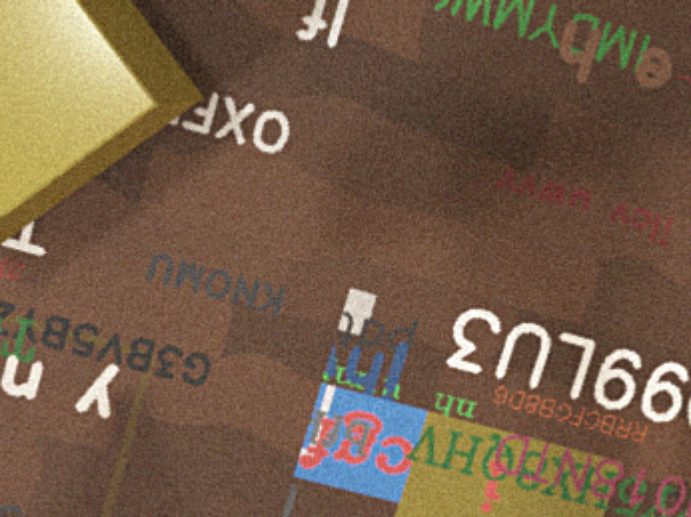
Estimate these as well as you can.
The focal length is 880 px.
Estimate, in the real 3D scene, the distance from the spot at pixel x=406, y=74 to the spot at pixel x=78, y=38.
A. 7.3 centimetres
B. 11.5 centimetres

A

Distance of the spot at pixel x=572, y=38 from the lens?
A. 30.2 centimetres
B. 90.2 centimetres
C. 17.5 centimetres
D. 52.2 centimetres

C

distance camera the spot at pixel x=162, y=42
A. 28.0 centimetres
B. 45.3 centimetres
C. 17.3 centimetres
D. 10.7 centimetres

C

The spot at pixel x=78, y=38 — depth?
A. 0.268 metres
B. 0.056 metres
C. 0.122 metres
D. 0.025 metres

C

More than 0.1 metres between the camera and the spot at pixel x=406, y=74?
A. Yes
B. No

A

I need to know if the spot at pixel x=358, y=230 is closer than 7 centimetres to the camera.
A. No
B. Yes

A

